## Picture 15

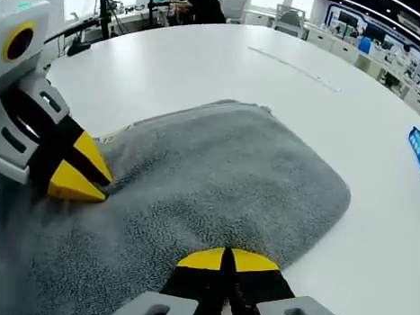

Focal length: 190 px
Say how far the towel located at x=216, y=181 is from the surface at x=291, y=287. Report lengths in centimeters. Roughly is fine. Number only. 10
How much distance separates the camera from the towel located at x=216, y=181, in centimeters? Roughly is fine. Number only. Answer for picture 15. 14
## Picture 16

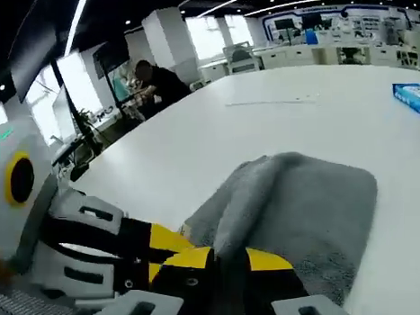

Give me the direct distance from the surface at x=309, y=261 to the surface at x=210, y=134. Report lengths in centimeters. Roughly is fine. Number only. 36
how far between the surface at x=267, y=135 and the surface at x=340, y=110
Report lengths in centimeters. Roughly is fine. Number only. 19
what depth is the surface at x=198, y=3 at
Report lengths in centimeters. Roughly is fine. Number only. 373
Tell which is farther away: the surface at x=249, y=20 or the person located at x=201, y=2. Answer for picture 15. surface at x=249, y=20
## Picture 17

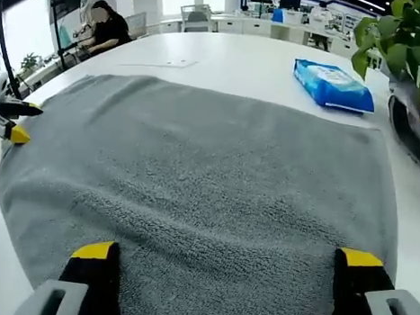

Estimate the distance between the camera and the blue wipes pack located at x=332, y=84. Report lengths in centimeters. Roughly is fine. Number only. 22
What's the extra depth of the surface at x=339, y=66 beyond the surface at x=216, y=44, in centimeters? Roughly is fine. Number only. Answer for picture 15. 8
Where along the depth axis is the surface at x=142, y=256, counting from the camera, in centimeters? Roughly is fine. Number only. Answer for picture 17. 9
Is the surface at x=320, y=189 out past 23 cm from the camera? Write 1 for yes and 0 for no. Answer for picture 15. 0
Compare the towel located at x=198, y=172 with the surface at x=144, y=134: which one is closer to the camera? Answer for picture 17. towel located at x=198, y=172
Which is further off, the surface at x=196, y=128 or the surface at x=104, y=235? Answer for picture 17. surface at x=196, y=128
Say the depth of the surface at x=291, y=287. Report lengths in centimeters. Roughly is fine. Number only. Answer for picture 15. 10
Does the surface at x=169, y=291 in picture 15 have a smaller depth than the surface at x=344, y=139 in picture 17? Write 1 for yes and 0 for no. 1
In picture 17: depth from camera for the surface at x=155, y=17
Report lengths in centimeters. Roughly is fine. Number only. 316
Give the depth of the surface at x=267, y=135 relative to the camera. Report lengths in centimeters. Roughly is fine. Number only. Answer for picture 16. 35
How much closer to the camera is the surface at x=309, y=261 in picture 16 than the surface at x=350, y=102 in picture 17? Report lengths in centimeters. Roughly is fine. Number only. 9
